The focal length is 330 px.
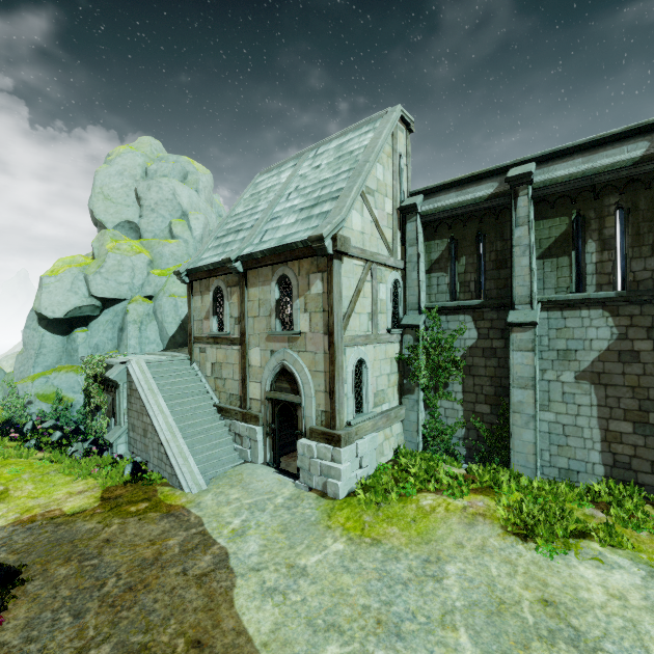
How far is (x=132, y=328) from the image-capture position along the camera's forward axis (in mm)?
18743

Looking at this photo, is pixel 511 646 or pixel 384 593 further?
pixel 384 593

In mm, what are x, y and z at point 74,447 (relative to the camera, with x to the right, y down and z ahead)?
(-9895, 4723, 13076)

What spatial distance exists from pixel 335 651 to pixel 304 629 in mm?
634

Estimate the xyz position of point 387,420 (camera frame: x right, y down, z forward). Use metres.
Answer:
(2.11, 3.25, 11.54)

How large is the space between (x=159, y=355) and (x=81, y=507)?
847cm

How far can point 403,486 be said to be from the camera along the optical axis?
9.48 meters

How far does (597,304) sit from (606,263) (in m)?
1.20

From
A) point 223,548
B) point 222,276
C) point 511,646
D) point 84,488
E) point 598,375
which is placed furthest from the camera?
point 222,276

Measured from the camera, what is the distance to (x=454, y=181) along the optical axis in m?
11.9

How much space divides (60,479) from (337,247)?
12.1 metres

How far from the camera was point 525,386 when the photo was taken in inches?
397

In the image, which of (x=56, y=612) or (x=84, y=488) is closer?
(x=56, y=612)

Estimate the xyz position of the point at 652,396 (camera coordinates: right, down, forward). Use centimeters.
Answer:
(854, 180, 867)

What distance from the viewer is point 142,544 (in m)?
7.82

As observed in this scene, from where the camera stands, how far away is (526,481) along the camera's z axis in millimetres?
9281

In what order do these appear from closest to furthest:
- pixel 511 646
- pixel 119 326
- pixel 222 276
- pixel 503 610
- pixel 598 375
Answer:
pixel 511 646, pixel 503 610, pixel 598 375, pixel 222 276, pixel 119 326

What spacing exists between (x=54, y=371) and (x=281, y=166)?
1671cm

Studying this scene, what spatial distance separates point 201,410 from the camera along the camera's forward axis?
1307 cm

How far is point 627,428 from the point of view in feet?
29.3

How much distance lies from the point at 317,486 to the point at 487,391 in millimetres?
6415

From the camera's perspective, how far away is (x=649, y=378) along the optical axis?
8728mm

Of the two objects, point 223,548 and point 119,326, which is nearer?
point 223,548
